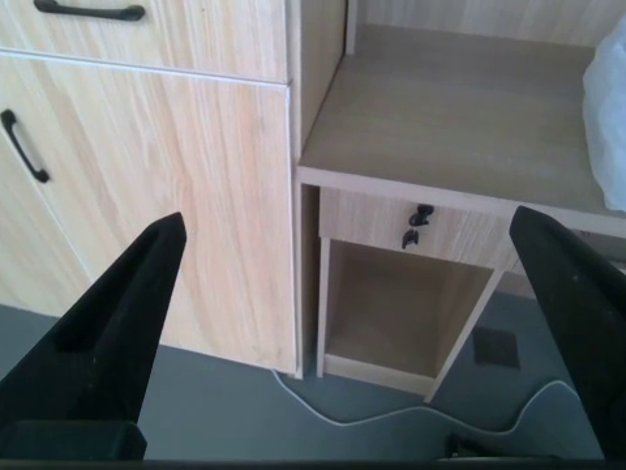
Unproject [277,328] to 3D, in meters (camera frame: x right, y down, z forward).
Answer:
(-0.068, 0.177, 0.807)

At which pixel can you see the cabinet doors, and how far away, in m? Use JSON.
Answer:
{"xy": [124, 195], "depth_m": 0.617}

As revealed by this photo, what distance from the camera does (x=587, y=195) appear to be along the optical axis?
506 mm

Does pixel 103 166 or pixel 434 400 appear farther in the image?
pixel 434 400

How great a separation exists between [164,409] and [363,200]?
708mm

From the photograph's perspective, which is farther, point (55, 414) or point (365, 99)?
point (365, 99)

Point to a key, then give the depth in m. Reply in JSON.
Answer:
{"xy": [412, 235], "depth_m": 0.550}

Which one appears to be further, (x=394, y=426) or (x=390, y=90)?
(x=394, y=426)

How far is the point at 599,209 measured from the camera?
48.9cm

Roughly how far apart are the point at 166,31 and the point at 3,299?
86.7 centimetres

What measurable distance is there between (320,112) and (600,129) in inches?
13.19

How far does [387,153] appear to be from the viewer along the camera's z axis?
54.5cm

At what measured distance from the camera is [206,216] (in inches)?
24.30

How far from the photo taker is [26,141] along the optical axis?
57.8cm

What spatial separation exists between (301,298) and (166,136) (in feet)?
1.151

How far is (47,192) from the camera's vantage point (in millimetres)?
648

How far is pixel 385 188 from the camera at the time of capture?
1.698 ft

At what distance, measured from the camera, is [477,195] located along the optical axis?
502 mm

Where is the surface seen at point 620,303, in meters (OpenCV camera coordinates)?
(0.065, 0.015, 0.091)
